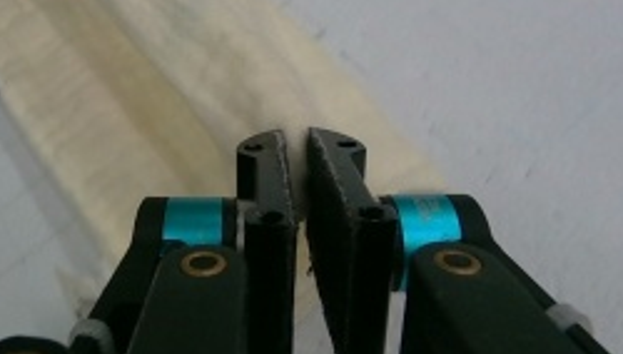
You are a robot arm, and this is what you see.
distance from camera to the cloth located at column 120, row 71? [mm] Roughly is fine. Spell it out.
One hundred seventy-four millimetres.

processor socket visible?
No.

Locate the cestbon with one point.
No cestbon in view.

